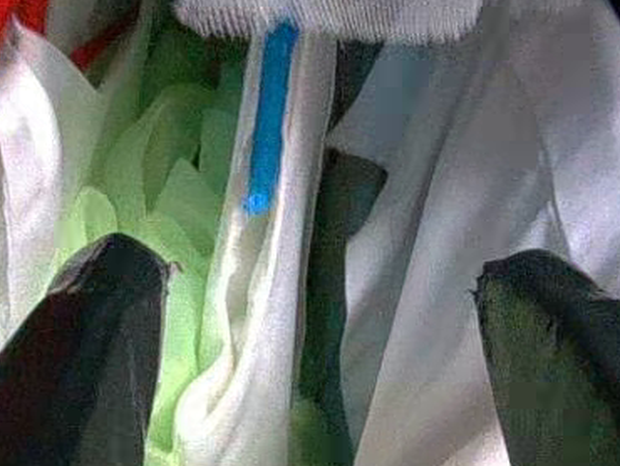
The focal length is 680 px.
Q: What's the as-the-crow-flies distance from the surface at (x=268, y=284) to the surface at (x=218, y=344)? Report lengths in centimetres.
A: Looks like 2.9 centimetres.
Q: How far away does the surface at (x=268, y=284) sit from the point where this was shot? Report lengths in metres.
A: The camera is 0.219 metres from the surface at (x=268, y=284).
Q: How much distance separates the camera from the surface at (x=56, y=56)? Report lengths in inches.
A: Maybe 5.7 inches.
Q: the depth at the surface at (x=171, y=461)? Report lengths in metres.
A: Around 0.225 metres.
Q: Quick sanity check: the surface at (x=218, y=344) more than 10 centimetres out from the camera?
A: yes
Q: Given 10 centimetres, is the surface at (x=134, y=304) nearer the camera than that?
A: yes
